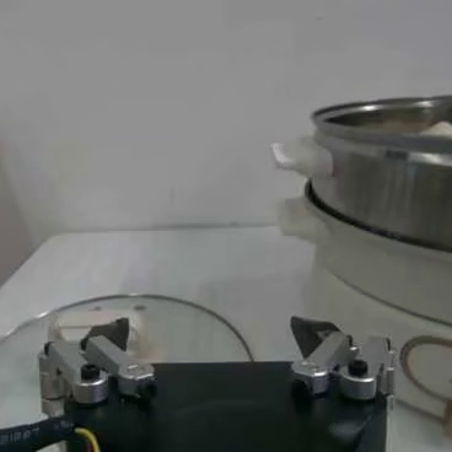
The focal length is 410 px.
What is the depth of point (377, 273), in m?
0.31
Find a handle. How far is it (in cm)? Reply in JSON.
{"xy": [300, 156], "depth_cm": 33.4}
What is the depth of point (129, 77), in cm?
64.1
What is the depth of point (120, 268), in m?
0.60
